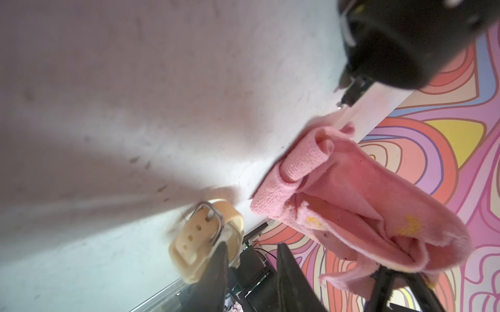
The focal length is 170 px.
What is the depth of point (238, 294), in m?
0.06
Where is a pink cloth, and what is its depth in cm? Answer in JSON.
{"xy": [327, 191], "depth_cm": 14.6}
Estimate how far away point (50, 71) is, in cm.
2.6
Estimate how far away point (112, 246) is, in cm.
7.4
